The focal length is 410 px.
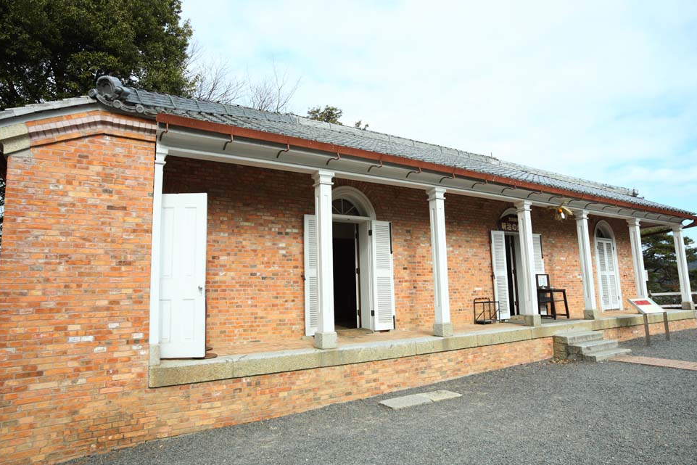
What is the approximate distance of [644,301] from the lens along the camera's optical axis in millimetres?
9152

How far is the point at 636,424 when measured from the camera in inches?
166

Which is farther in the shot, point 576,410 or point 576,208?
point 576,208

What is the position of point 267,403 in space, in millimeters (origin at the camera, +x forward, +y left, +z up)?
(4825, 964, -2044)

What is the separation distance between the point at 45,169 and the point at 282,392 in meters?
3.57

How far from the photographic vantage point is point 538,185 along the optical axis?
810 cm

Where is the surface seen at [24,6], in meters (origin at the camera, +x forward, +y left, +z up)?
(8.97, 7.23, 5.04)

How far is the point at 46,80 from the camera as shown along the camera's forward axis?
34.9 feet

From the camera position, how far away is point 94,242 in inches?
165

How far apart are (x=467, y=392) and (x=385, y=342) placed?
1327 millimetres

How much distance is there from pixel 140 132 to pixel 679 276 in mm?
14025

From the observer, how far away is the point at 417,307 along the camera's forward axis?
8003 mm

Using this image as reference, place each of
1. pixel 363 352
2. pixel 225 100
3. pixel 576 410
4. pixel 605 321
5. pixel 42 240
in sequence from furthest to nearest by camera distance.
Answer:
pixel 225 100
pixel 605 321
pixel 363 352
pixel 576 410
pixel 42 240

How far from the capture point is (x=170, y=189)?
231 inches

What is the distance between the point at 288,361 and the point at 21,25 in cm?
1039

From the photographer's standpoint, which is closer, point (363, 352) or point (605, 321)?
point (363, 352)

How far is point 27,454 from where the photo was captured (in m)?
3.68

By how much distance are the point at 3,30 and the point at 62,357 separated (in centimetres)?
943

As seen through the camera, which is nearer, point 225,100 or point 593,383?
point 593,383

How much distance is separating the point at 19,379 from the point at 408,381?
4636 millimetres

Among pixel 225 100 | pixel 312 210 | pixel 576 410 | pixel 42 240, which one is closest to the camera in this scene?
pixel 42 240

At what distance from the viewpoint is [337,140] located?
258 inches

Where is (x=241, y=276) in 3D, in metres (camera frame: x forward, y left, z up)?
(6.17, 1.63, -0.66)
